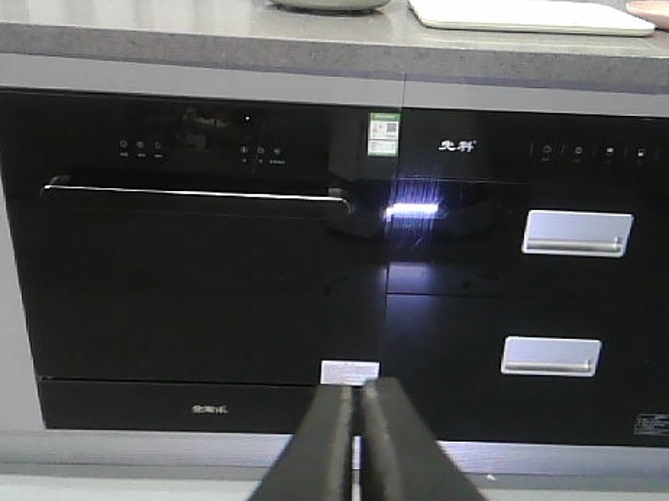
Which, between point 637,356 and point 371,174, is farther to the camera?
point 637,356

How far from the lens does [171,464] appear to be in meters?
1.36

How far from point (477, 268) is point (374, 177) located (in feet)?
0.74

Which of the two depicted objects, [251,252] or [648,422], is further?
[648,422]

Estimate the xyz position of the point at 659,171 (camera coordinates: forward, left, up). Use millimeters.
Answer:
(1058, -482, 117)

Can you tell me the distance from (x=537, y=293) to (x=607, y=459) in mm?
428

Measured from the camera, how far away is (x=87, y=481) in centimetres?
133.4

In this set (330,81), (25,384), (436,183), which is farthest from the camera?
(25,384)

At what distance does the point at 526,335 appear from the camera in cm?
118.9

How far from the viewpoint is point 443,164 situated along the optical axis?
3.424 feet

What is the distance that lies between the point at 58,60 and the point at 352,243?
1.598 ft

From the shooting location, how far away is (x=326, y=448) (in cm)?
9.2

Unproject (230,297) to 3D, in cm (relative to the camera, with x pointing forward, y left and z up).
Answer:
(113.9, 16.4, -7.5)

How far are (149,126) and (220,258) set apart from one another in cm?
22.1

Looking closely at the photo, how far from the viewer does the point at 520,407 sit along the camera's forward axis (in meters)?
1.27

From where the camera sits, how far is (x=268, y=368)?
1213 mm

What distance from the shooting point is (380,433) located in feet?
0.32

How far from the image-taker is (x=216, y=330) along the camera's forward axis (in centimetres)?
117.8

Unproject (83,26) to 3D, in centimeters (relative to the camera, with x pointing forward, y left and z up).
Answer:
(98.0, 33.8, 30.2)

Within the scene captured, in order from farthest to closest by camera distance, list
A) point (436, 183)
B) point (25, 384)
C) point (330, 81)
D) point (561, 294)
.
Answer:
point (25, 384) → point (561, 294) → point (436, 183) → point (330, 81)

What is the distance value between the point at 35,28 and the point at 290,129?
0.36m

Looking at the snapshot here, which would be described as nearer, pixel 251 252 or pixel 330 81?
pixel 330 81

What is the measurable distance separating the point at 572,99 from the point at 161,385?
0.80 metres
